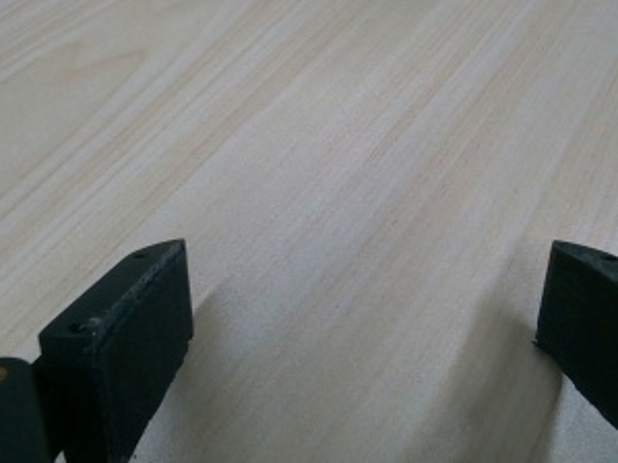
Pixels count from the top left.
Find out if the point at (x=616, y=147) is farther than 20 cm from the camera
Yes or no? No.
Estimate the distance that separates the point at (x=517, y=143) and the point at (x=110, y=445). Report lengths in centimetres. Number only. 12.4
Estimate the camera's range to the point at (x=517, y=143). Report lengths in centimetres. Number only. 12.9
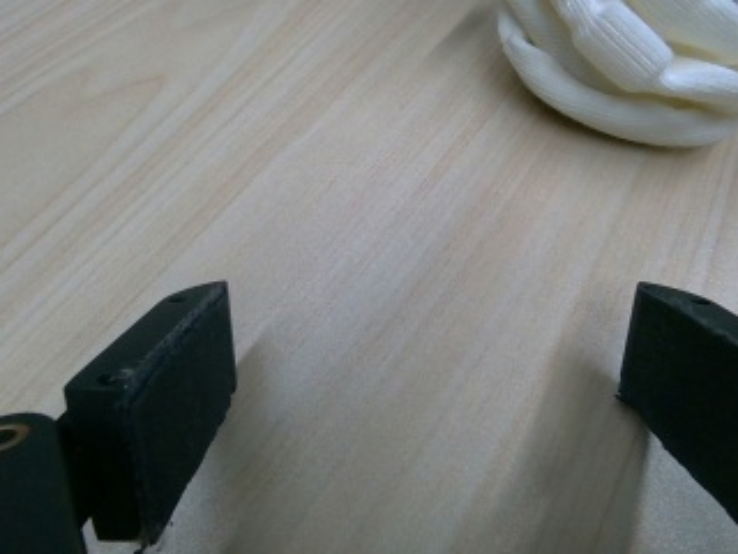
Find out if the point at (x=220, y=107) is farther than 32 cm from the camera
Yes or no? No.
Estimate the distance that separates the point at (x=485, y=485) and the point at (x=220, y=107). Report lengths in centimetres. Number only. 12.0
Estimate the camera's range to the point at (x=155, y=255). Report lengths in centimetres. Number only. 12.1
